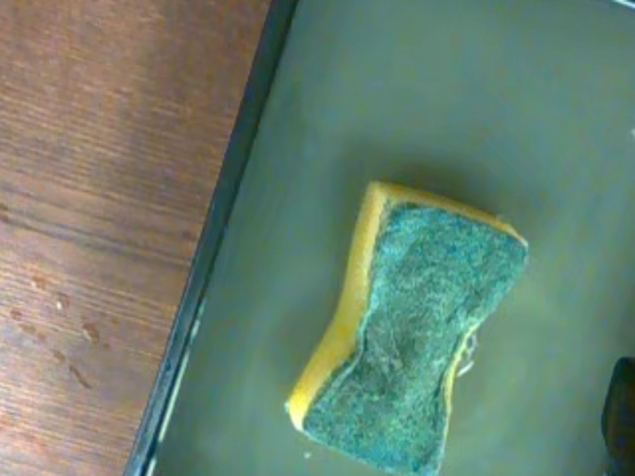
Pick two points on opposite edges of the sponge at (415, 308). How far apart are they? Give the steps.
Physical size: about 9.5 cm
Endpoints: (358, 460), (456, 202)
Size in pixels = sqrt((456 - 358)^2 + (460 - 202)^2) = 276 px
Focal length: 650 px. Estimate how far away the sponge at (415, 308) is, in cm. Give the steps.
Distance = focal length * physical size / size in pixels = 650 * 9.5 / 276 = 22.4 cm
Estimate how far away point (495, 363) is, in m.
0.248
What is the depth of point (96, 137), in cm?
23.8
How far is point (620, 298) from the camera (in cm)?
24.8
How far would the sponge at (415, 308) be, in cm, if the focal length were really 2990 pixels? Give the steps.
Distance = focal length * physical size / size in pixels = 2990 * 9.5 / 276 = 102.9 cm
